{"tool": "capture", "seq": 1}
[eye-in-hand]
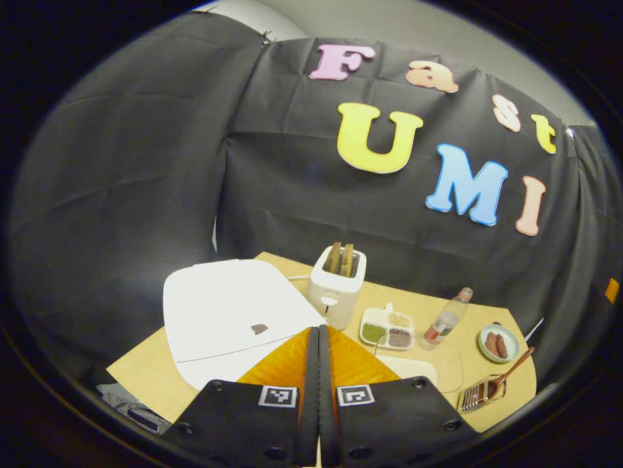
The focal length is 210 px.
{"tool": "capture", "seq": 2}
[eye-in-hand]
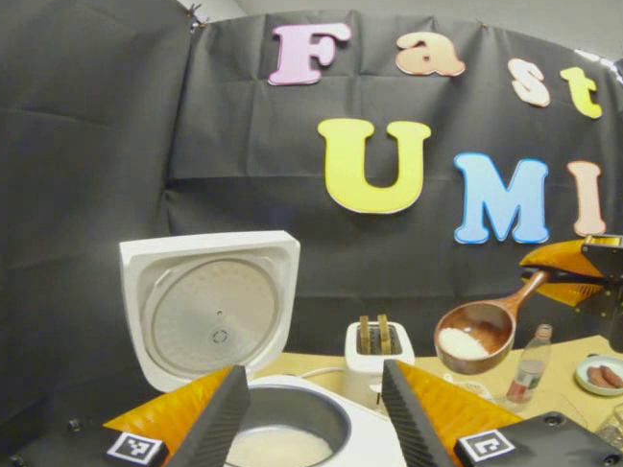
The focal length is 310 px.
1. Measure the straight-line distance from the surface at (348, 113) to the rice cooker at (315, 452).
The rice cooker at (315, 452) lies at a distance from the surface at (348, 113) of about 101.4 centimeters.
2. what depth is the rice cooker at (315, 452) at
The distance from the camera to the rice cooker at (315, 452) is 36.5 centimeters.
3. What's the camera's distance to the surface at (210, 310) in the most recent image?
The distance between the lens and the surface at (210, 310) in the most recent image is 37.1 centimeters.
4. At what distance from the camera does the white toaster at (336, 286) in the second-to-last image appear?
The white toaster at (336, 286) in the second-to-last image sits 49.2 centimeters from the camera.
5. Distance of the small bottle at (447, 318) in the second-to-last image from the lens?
From the lens, the small bottle at (447, 318) in the second-to-last image is about 40.9 centimeters away.
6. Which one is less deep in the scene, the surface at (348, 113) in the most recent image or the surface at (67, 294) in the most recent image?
Of the surface at (67, 294) in the most recent image and the surface at (348, 113) in the most recent image, the one nearer the lens is the surface at (67, 294) in the most recent image.
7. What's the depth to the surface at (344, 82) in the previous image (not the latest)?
From the lens, the surface at (344, 82) in the previous image (not the latest) is about 68.5 centimeters away.
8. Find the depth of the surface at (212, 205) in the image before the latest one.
From where the picture was taken, the surface at (212, 205) in the image before the latest one is about 91.0 centimeters away.
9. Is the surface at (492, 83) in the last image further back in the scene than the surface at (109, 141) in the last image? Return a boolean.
true
